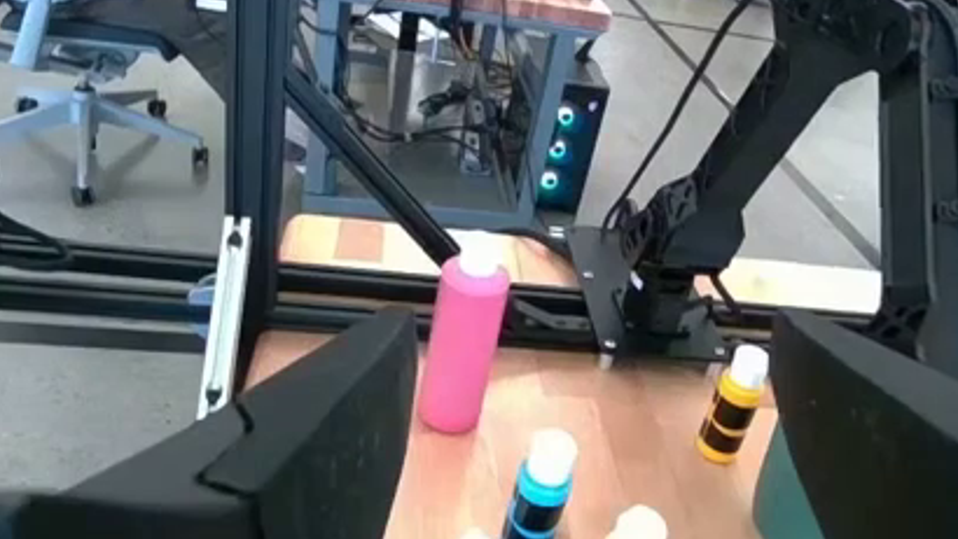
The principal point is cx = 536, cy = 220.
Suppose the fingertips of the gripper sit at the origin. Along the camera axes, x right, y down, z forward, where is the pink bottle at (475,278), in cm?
(-4.9, 2.8, 41.2)
